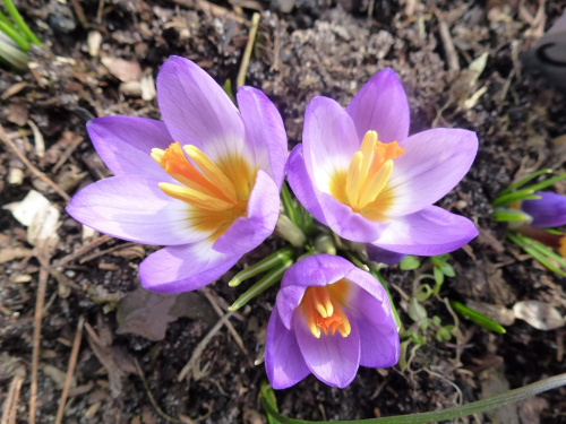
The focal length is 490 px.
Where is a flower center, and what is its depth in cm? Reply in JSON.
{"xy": [207, 184], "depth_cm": 11.6}
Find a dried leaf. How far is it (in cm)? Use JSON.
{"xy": [160, 312], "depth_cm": 14.6}
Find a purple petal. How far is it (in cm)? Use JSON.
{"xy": [135, 212], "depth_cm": 11.6}
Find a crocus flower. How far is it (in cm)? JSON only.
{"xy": [189, 179], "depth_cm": 11.3}
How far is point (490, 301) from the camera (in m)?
0.155
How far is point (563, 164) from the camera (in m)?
0.175
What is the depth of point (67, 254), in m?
0.149
